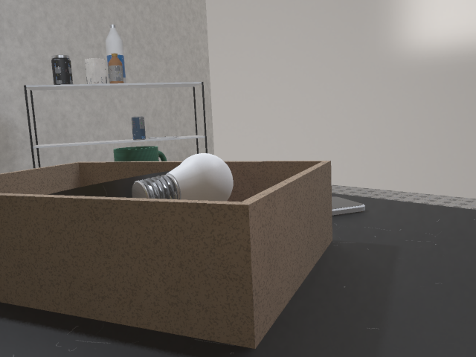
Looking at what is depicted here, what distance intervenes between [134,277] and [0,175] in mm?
244

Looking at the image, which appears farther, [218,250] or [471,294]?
[471,294]

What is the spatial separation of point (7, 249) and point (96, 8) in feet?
12.94

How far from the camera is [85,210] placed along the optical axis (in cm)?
25.0

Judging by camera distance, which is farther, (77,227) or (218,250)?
(77,227)

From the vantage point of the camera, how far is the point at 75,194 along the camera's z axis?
324 mm

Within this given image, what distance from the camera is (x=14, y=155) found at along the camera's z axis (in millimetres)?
3068

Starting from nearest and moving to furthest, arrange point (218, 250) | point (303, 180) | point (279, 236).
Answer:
point (218, 250), point (279, 236), point (303, 180)

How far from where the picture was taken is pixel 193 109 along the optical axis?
5.18 meters

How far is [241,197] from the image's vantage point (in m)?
0.42

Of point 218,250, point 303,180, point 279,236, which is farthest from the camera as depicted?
point 303,180

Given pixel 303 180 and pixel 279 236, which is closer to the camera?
pixel 279 236

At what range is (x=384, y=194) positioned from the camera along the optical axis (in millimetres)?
4999

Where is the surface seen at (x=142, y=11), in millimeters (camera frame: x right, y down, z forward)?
(-963, -1682, 4305)

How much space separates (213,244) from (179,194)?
0.10 meters

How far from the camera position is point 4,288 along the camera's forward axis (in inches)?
11.40

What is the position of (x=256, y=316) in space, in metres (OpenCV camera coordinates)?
(0.009, 0.071, 0.219)

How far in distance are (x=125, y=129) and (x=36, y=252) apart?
3990 millimetres

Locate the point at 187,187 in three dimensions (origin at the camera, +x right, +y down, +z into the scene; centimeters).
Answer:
(-3.7, 0.6, 30.8)

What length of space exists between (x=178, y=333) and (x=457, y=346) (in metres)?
0.14

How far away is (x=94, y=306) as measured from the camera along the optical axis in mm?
259

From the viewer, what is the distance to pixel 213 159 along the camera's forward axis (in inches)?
12.66
